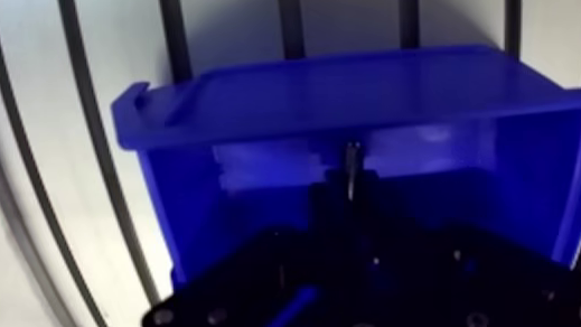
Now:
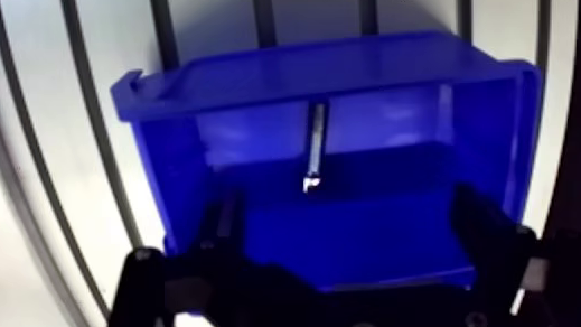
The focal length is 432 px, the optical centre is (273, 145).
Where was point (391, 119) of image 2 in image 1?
[429, 141]
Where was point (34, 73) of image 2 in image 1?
[28, 81]
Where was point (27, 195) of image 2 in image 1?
[22, 213]
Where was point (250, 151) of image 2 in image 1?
[271, 175]
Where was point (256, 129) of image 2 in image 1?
[279, 150]
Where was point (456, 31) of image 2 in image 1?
[503, 45]
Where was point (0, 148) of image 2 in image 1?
out of view
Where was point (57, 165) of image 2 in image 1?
[54, 182]
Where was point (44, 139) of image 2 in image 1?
[40, 154]
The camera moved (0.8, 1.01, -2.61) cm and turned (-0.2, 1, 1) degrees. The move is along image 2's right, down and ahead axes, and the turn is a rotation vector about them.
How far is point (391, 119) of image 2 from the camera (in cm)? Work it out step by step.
Match in image 1: (429, 141)
Lens distortion: too large to triangulate
Depth ≈ 21.7 cm
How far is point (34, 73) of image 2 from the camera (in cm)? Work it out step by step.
Match in image 1: (28, 81)
Lens distortion: too large to triangulate
Depth ≈ 21.3 cm
